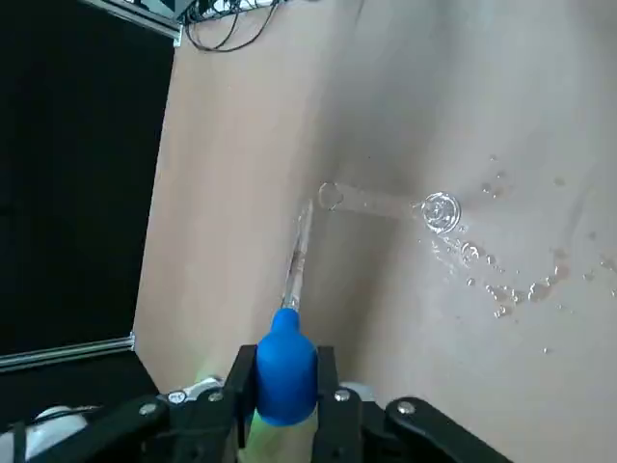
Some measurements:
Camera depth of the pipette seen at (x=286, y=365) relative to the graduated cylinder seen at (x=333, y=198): closer.
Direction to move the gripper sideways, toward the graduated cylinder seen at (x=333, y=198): right.
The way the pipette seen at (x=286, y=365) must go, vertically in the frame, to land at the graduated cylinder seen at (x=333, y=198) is up.
